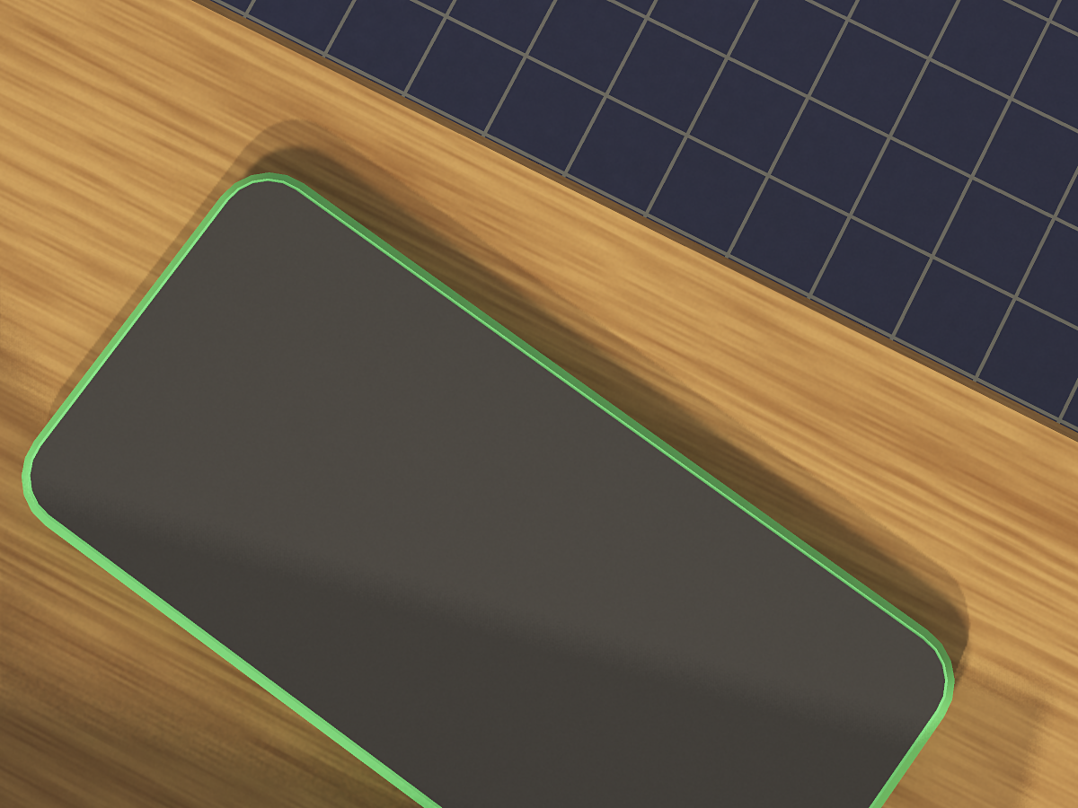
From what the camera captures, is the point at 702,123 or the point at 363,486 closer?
the point at 363,486

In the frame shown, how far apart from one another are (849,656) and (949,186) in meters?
0.834

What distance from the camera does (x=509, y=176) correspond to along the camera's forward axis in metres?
0.343

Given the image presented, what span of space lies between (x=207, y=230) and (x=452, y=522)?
0.068 m

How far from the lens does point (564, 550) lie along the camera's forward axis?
32.6cm

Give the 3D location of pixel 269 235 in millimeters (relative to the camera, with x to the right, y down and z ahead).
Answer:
(-48, -30, 334)

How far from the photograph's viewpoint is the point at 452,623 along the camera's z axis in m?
0.325

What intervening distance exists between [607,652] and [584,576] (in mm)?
14

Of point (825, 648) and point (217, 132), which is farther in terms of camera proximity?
point (217, 132)

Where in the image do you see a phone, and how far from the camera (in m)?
(463, 542), 0.326 m

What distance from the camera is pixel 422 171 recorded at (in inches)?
13.52

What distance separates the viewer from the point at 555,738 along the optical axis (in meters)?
0.322

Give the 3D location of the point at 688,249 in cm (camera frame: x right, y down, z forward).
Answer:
(2.7, -2.8, 34.1)

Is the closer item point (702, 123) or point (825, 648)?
point (825, 648)

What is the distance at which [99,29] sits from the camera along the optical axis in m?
0.347

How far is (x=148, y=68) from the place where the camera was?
1.137ft

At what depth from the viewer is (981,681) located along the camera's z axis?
331mm

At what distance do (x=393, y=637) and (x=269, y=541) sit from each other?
0.028m
